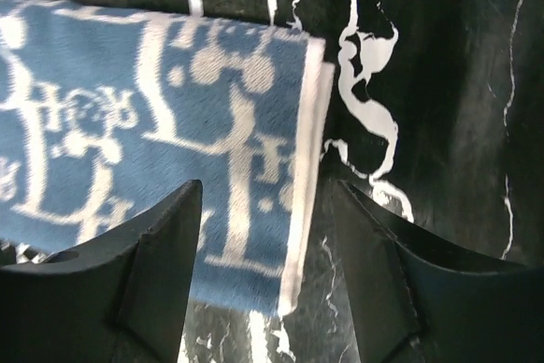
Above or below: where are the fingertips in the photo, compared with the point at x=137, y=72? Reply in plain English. The fingertips appear below the point at x=137, y=72 in the photo.
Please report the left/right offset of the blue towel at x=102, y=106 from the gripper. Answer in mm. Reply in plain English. I'd say 76 mm to the left.
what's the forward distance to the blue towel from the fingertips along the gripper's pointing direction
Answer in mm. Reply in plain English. 40 mm.
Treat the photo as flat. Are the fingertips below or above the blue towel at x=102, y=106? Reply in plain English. In the photo, the fingertips are below the blue towel at x=102, y=106.
